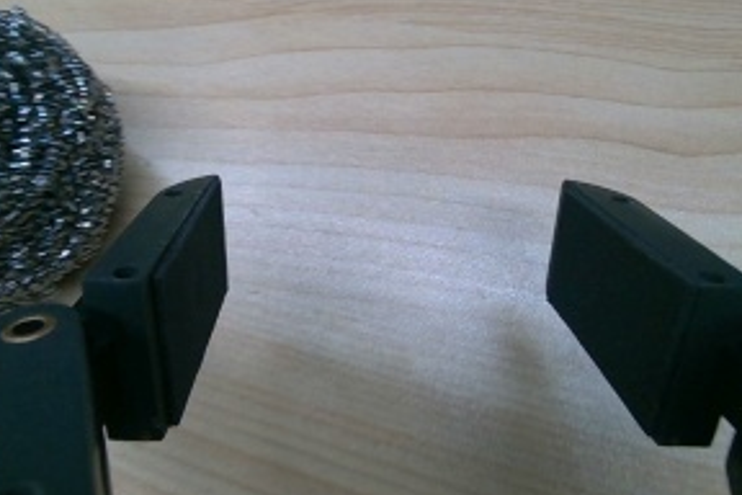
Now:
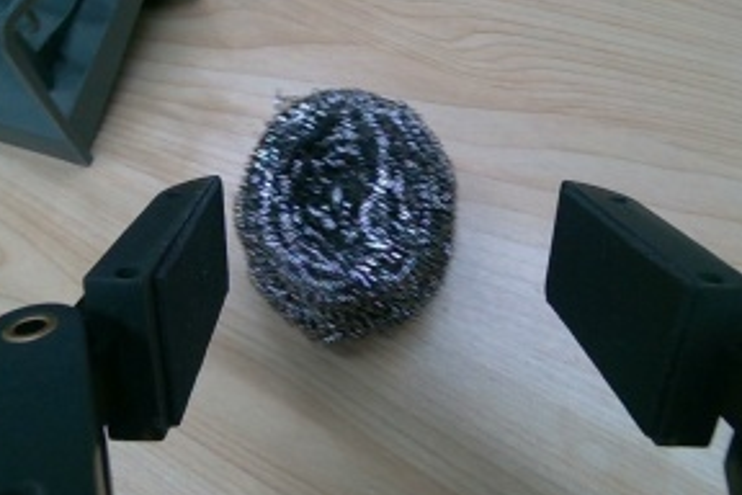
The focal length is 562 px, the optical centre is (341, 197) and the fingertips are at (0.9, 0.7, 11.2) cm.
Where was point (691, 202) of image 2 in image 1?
[433, 78]
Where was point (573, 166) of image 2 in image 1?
[301, 66]
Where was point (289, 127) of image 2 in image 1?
out of view
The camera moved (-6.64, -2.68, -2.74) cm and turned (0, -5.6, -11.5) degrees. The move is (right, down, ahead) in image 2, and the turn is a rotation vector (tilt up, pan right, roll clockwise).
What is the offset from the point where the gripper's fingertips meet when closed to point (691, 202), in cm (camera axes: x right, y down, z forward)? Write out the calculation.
In image 1: (433, 78)
Lens distortion: small
Corrected for the turn = (433, 78) rotated by (0, 5.6, 11.5) degrees = (513, 102)
Disparity in x = 513 − 691 = -178 px
Pixels from centre = 513 − 341 = 172 px
Depth = (focal length × move right − pixels from centre × move ahead) / disparity = (562 × (-6.64) − 172 × (-2.74)) / (-178) = (-3731.68 − (-471.28)) / (-178) = -3260.4 / (-178) = 18.3 cm
Right of the camera = (x − centre x) × depth / focal length = (691 − 341) × 18.3 / 562 = 11.4 cm
Down from the camera = (y − centre y) × depth / focal length = (202 − 197) × 18.3 / 562 = 0.2 cm
Offset = (right, down, depth) − fingertips = (11.4, 0.2, 18.3) − (0.9, 0.7, 11.2) = (10.5, -0.5, 7.1) cm
If I closed now, would that point be between the fingertips? no
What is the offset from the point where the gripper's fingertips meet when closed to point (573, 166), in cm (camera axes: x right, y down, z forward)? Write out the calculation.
In image 1: (301, 66)
Lens distortion: small
Corrected for the turn = (301, 66) rotated by (0, 5.6, 11.5) degrees = (383, 66)
Disparity in x = 383 − 573 = -190 px
Pixels from centre = 383 − 341 = 42 px
Depth = (focal length × move right − pixels from centre × move ahead) / disparity = (562 × (-6.64) − 42 × (-2.74)) / (-190) = (-3731.68 − (-115.08)) / (-190) = -3616.6 / (-190) = 19.0 cm
Right of the camera = (x − centre x) × depth / focal length = (573 − 341) × 19.0 / 562 = 7.8 cm
Down from the camera = (y − centre y) × depth / focal length = (166 − 197) × 19.0 / 562 = -1.0 cm
Offset = (right, down, depth) − fingertips = (7.8, -1.0, 19.0) − (0.9, 0.7, 11.2) = (6.9, -1.7, 7.8) cm
If I closed now, would that point be between the fingertips? no
